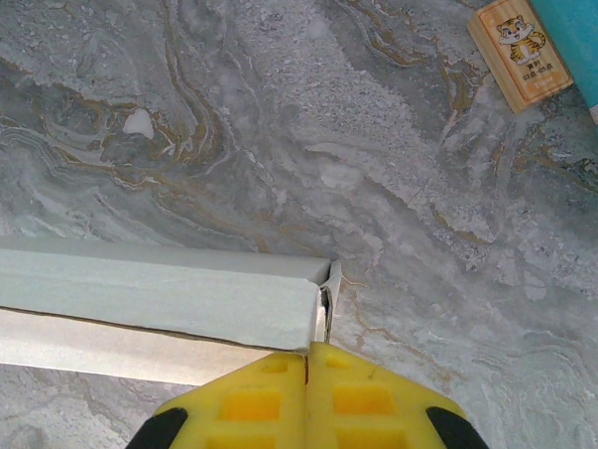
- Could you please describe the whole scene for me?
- A yellow gripper with black parts at its sides is at the bottom of the view, close to the end of a long white cardboard box. The surface below is grey and marbled with brownish veins. In the upper right corner there is a small wooden block printed with a cartoon tiger, beside a teal object that is only partly in view.
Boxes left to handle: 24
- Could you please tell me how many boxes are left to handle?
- 24 boxes
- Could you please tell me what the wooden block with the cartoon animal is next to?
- A partly visible teal object
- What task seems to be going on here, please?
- The gripper seems to be positioned at the end of a white box, perhaps to handle it.
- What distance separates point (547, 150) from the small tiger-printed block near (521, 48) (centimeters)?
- 5.8cm
